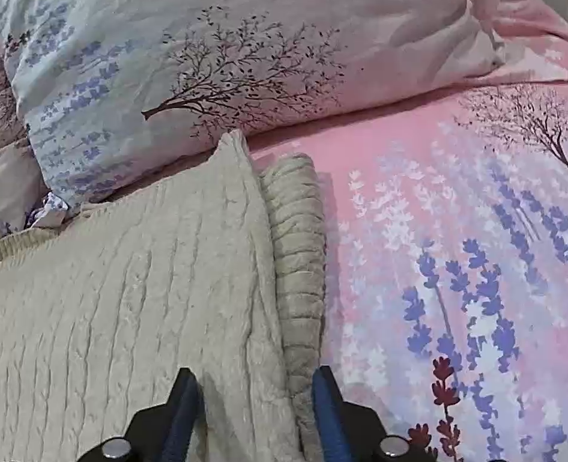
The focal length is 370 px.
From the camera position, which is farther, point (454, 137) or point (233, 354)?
point (454, 137)

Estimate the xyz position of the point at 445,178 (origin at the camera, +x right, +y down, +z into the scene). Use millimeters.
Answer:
(87, -31, 185)

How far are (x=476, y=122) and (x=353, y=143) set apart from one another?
8.4 cm

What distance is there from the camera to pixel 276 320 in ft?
0.436

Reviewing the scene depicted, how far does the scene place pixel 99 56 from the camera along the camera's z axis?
215 mm

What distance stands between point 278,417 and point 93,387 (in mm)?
89

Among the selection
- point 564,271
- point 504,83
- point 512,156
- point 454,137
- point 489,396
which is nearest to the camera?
point 489,396

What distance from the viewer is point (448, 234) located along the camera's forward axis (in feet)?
0.525

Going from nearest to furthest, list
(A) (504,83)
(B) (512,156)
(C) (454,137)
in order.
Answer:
(B) (512,156)
(C) (454,137)
(A) (504,83)

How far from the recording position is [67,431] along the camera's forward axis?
123mm

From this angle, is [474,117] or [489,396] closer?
[489,396]

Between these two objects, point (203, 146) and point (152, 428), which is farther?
point (203, 146)

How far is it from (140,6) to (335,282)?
0.208 m

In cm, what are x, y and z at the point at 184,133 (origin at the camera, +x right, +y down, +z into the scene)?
(-6.9, -7.1, 25.1)

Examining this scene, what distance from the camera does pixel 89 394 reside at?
0.135 metres

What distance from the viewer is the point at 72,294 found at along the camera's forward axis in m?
0.190

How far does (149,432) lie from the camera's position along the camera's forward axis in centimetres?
7.8

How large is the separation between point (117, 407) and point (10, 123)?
31.3 cm

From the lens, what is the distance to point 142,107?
0.236m

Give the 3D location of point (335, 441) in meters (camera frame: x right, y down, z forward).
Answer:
(0.014, 0.052, 0.081)

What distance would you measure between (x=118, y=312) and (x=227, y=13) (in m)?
0.184

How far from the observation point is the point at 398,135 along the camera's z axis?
0.224m

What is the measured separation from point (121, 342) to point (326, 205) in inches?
4.96
